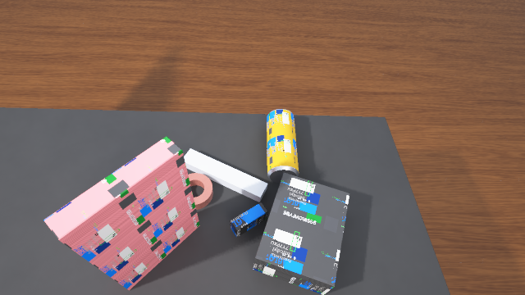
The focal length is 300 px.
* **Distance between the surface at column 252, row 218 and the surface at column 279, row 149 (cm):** 12 cm
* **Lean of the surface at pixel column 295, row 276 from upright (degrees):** 1 degree
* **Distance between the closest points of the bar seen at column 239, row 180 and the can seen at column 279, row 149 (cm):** 1 cm
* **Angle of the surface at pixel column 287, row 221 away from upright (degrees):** 90 degrees
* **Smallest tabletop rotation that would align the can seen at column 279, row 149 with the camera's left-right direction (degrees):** 90 degrees
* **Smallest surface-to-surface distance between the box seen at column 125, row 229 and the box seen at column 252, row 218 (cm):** 5 cm
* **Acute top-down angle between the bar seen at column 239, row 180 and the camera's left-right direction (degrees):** 25 degrees
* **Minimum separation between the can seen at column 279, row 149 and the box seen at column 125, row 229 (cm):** 13 cm
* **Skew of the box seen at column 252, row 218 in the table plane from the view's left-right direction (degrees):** 34 degrees
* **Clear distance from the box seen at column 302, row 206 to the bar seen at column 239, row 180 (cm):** 2 cm
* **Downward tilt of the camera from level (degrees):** 54 degrees
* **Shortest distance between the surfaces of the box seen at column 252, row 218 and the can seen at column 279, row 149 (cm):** 5 cm
